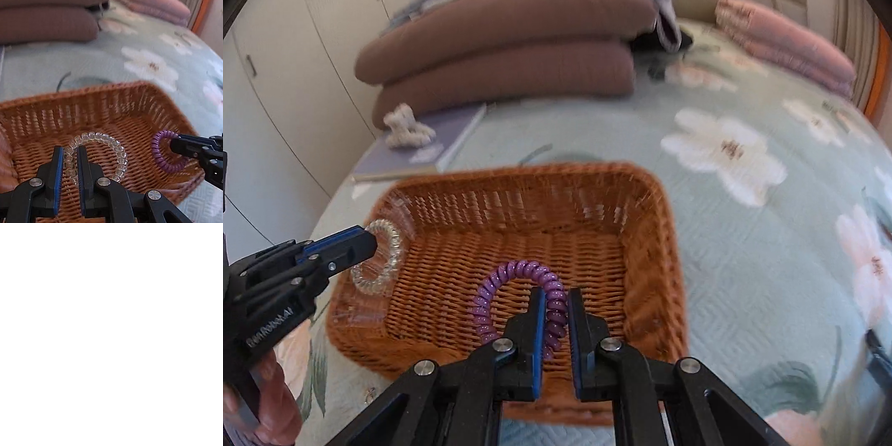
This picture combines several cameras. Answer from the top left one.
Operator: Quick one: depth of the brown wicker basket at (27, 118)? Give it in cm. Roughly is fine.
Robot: approximately 19 centimetres
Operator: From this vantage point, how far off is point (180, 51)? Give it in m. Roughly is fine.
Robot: approximately 0.67 metres
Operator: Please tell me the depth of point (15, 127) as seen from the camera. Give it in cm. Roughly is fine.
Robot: approximately 18 centimetres
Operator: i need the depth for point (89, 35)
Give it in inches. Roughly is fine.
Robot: approximately 17 inches
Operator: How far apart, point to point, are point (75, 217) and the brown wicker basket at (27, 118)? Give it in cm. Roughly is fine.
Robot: approximately 14 centimetres
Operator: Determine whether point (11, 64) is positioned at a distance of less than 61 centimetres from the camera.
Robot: yep
